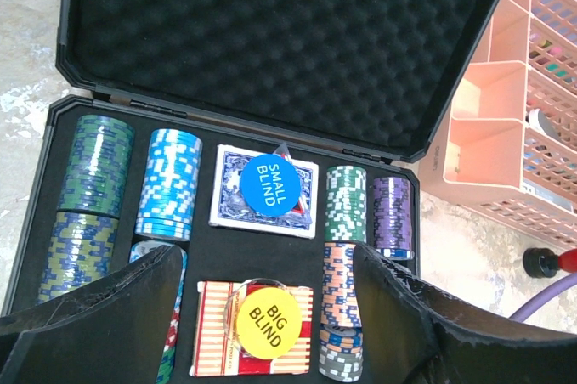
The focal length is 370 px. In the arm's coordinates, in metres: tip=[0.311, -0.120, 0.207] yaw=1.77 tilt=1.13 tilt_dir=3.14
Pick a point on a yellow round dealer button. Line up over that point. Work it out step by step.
Yellow round dealer button: at (270, 315)
Where the gripper would land: (201, 268)
Error right in the image ≈ 0.047 m
Error up in the image ≈ -0.033 m
Image right, in the arm's axes = (cos(yaw), sin(yaw)) = (cos(1.77), sin(1.77)) = (-0.198, 0.980)
Image up, in the arm's axes = (-sin(yaw), cos(yaw)) = (-0.980, -0.198)
Move = error right × image right + error up × image up = 0.047 × (-0.198, 0.980) + (-0.033) × (-0.980, -0.198) = (0.023, 0.053) m
Goal = tip + move = (0.311, -0.120) + (0.023, 0.053) = (0.334, -0.067) m
Distance to move = √(0.023² + 0.053²) = 0.058 m
Lined up to begin with (within 0.02 m)? 0.058 ≥ 0.02, so no
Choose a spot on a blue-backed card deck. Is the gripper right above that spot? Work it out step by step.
Blue-backed card deck: at (230, 212)
Where the gripper would land: (201, 268)
Error right in the image ≈ 0.019 m
Error up in the image ≈ 0.042 m
Image right, in the arm's axes = (cos(yaw), sin(yaw)) = (cos(1.77), sin(1.77)) = (-0.198, 0.980)
Image up, in the arm's axes = (-sin(yaw), cos(yaw)) = (-0.980, -0.198)
Move = error right × image right + error up × image up = 0.019 × (-0.198, 0.980) + 0.042 × (-0.980, -0.198) = (-0.045, 0.010) m
Goal = tip + move = (0.311, -0.120) + (-0.045, 0.010) = (0.266, -0.110) m
Distance to move = √((-0.045)² + 0.010²) = 0.046 m
Lined up (within 0.02 m)? 0.046 ≥ 0.02, so no
